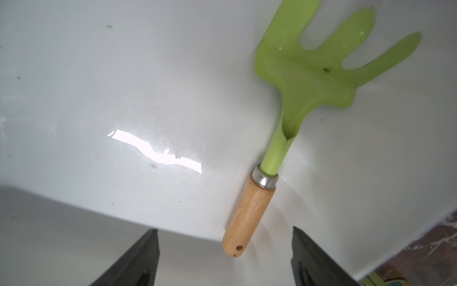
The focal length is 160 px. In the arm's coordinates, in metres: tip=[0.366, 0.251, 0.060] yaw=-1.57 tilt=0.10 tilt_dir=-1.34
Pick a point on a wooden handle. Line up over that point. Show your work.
Wooden handle: at (254, 200)
Where the gripper would land: (219, 181)
Error right in the picture: about 0.027 m
Error up in the picture: about -0.004 m
Picture right, in the arm's axes = (cos(yaw), sin(yaw)) = (cos(-1.57), sin(-1.57)) = (0.001, -1.000)
Picture up, in the arm's axes = (-sin(yaw), cos(yaw)) = (1.000, 0.001)
Move = error right * picture right + error up * picture up = 0.027 * (0.001, -1.000) + (-0.004) * (1.000, 0.001) = (-0.004, -0.027) m
Goal = tip + move = (0.366, 0.251) + (-0.004, -0.027) = (0.362, 0.224) m
Length of the move = sqrt((-0.004)^2 + (-0.027)^2) = 0.027 m
Lined up already (within 0.02 m)? 0.027 >= 0.02, so no
